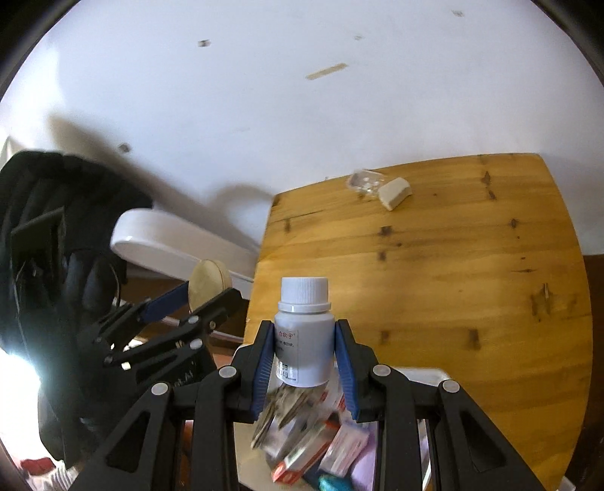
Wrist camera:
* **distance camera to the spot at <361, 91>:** 28.7 cm
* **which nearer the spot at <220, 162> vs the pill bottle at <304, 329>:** The pill bottle at <304, 329>
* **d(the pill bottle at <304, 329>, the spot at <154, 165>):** 64.3 cm
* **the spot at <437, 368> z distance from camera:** 26.2 cm
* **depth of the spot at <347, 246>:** 41.8 cm
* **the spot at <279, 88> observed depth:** 30.3 cm
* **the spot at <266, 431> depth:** 28.3 cm
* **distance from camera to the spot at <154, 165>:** 50.0 cm
